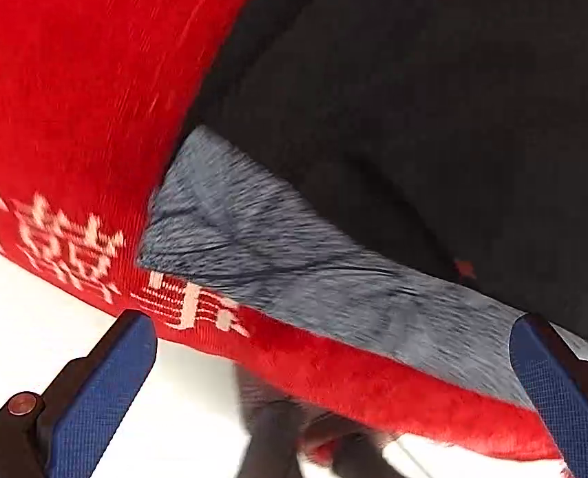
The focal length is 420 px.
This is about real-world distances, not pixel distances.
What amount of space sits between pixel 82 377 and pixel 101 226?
9.9 cm

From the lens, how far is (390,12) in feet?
0.53

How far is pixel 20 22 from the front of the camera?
0.14 m

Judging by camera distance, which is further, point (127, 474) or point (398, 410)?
point (127, 474)

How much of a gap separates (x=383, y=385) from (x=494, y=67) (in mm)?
165

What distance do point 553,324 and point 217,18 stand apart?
0.21 m

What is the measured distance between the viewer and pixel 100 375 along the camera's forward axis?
8.9cm

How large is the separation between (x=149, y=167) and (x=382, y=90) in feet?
0.33

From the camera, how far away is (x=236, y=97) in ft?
0.50

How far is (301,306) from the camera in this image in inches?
6.35

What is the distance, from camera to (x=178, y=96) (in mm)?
157

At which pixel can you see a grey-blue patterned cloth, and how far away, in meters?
(271,252), 0.157 meters

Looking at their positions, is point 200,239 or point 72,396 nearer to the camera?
point 72,396

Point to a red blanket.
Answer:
(3, 25)

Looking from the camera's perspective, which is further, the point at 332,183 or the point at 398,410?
the point at 398,410

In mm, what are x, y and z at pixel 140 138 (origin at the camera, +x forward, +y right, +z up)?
(159, -62, 39)

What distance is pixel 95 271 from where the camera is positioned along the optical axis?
0.19m

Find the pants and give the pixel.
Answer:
[493,80]

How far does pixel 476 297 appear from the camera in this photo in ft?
0.57

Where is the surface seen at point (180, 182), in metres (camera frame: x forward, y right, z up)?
(0.146, -0.041, 0.019)
